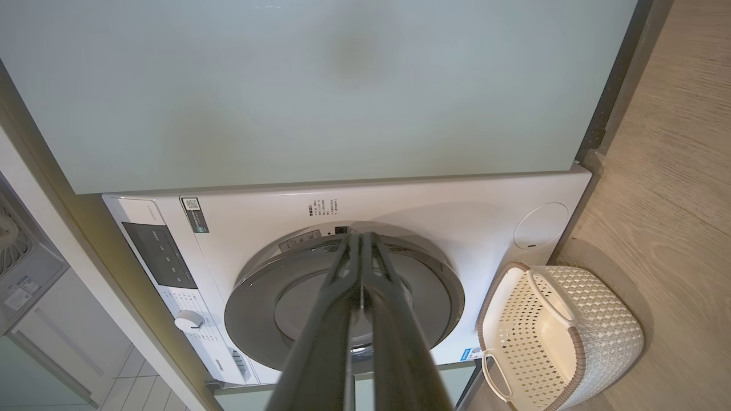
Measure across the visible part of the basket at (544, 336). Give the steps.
Real size ≈ 32.0 cm
Edge pixels: (478, 336), (643, 336)
Apparent size = 643 - 478 = 165 px
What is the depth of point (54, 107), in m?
0.32
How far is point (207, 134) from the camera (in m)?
0.36
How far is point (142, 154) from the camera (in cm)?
36.7
